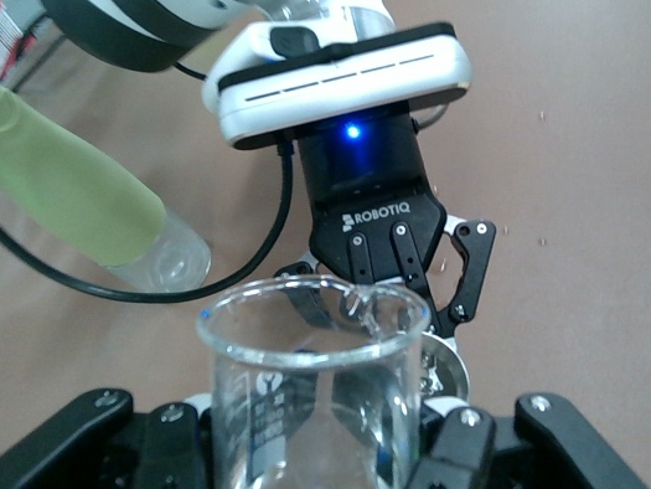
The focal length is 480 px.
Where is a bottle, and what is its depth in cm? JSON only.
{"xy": [60, 179], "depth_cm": 31.5}
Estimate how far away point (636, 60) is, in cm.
48.7
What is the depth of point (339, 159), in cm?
22.7
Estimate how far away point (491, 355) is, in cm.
36.7
